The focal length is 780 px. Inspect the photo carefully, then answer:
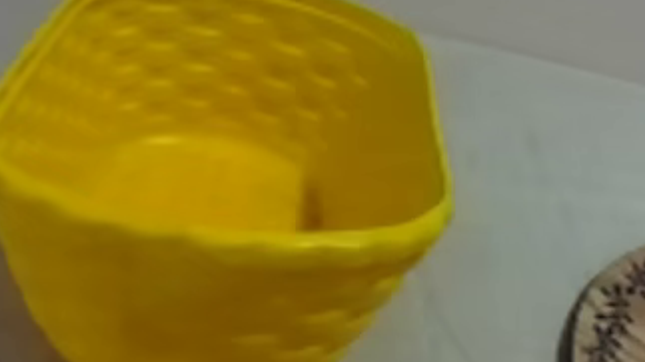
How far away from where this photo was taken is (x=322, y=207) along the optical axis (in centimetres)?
45.2

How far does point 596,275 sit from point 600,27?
1.056 ft

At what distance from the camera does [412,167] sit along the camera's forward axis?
0.348 metres

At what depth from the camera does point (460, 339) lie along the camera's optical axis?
1.302 feet

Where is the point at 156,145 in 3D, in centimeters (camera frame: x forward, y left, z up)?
(47.3, 10.3, 2.3)

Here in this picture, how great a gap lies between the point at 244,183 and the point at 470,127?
0.198m

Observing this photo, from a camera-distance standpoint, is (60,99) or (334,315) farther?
(60,99)

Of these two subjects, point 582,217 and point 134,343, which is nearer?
point 134,343

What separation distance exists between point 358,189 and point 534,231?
13.7 cm

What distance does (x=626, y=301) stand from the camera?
17.05 inches

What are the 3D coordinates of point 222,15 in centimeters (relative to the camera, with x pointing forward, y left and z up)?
(44.5, 5.9, 9.7)

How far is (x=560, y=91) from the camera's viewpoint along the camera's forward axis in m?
0.661

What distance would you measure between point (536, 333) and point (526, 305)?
22mm

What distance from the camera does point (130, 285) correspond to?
263mm

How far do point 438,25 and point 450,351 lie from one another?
389 millimetres

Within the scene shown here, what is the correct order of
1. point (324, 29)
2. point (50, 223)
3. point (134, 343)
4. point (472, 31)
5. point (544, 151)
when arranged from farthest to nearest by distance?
point (472, 31) > point (544, 151) > point (324, 29) > point (134, 343) > point (50, 223)

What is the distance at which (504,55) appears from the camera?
27.64 inches

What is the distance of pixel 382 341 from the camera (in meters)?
0.385

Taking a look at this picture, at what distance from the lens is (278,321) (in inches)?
11.10

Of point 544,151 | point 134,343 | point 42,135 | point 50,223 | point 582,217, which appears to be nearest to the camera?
point 50,223

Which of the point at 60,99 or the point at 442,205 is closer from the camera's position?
the point at 442,205

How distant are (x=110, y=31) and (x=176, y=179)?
3.77 inches

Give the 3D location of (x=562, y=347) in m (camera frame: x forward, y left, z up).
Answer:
(0.405, -0.132, -0.091)
